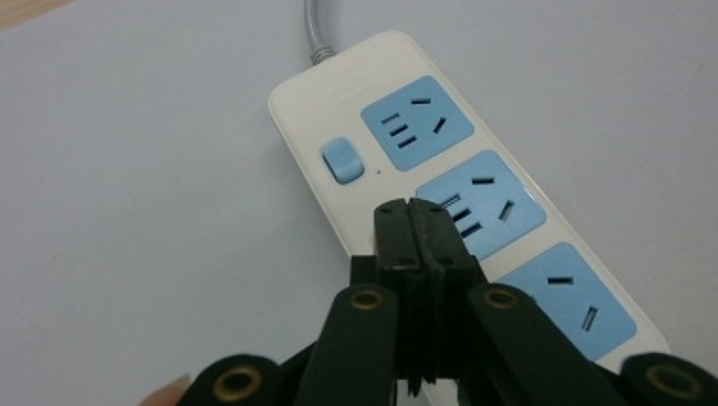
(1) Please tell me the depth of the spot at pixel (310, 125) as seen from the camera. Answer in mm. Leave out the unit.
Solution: 167
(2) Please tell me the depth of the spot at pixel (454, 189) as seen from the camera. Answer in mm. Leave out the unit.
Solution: 146
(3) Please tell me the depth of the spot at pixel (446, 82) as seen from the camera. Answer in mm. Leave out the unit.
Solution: 167
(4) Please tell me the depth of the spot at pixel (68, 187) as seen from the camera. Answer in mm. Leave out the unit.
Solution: 211
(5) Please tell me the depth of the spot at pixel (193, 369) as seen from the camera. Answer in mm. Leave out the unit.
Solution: 165
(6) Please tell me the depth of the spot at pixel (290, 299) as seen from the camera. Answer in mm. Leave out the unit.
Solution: 170
